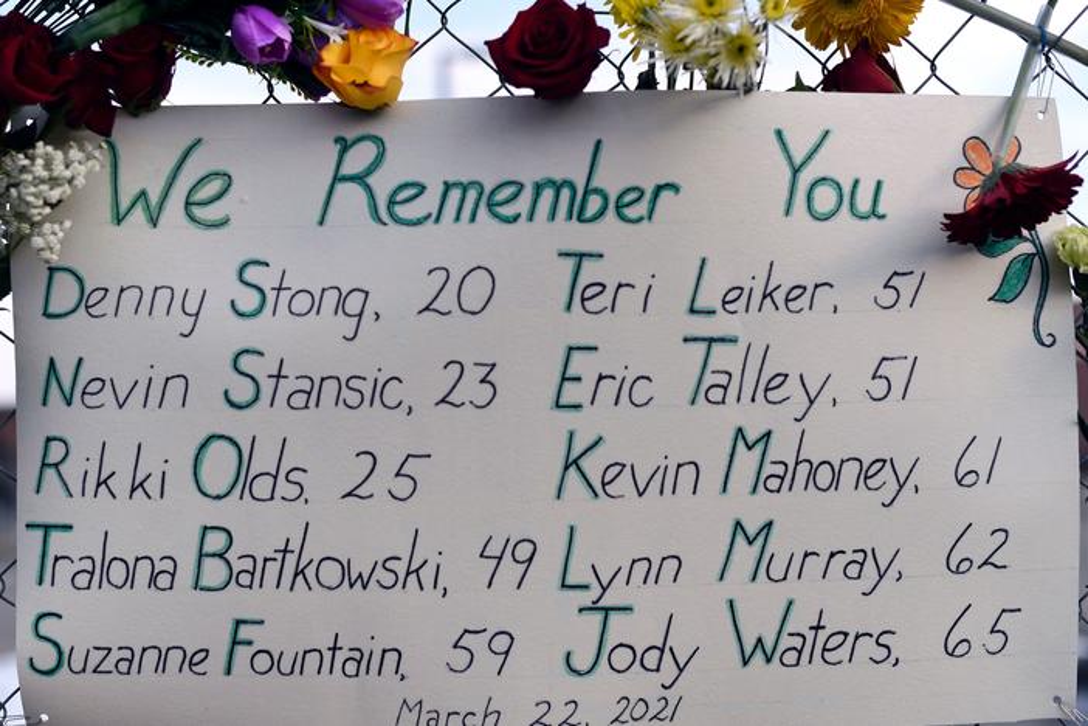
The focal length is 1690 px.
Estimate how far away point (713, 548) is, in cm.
93.3
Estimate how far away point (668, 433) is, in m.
0.929
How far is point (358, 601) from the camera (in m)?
0.925
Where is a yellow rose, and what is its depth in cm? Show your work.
Location: (364, 67)
Endpoints: (321, 81), (414, 47)
Apparent span = sqrt((414 - 321)^2 + (81 - 47)^2) = 99 px
Physical span: about 5.3 cm
Depth = focal length * physical span / apparent span = 1690 * 5.3 / 99 = 90.5 cm
